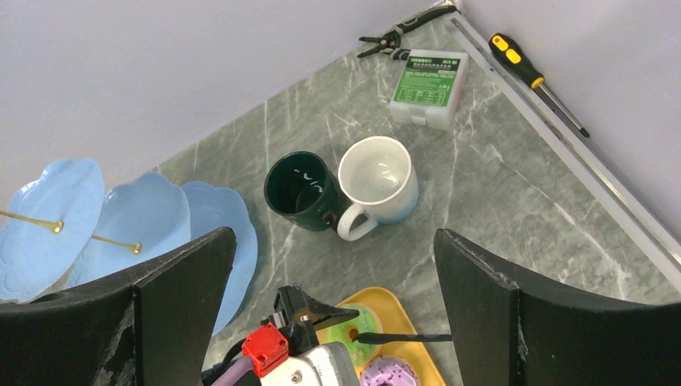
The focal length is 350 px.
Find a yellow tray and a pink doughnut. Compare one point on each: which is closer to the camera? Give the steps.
Yellow tray: pixel (381, 301), depth ≈ 42.8 cm
Pink doughnut: pixel (389, 370), depth ≈ 37.1 cm
Comparison: 37.1 < 42.8
Closer: pink doughnut
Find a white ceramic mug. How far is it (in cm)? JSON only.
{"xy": [377, 174], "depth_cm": 45.2}
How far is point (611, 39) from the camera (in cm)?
34.3
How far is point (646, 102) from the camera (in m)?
0.342
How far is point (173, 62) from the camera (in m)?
0.525
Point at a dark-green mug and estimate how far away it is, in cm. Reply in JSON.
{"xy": [301, 170], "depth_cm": 47.9}
